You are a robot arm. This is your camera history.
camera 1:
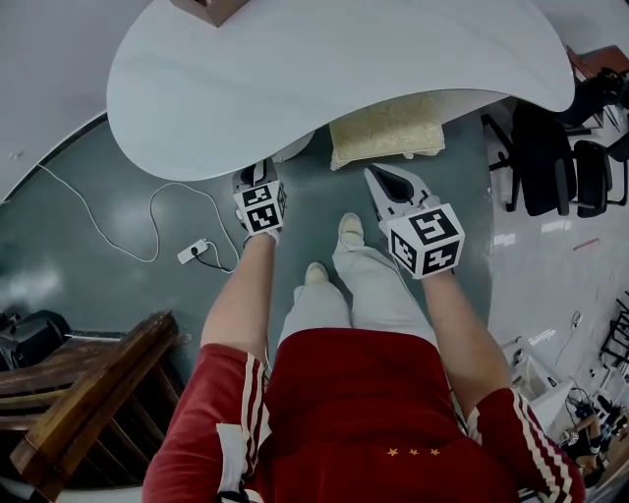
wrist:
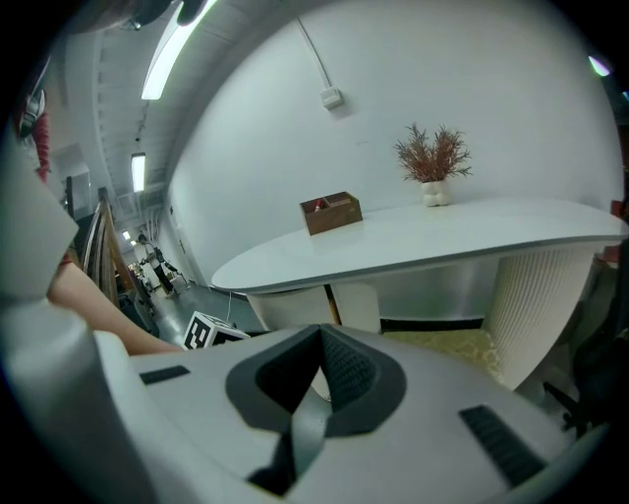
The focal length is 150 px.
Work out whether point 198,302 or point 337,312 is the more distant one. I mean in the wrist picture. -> point 198,302
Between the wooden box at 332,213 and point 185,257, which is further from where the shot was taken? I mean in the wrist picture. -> point 185,257
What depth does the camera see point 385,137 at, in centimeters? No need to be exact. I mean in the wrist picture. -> 51 cm
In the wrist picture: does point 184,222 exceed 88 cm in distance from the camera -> yes
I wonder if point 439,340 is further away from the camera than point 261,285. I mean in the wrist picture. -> yes
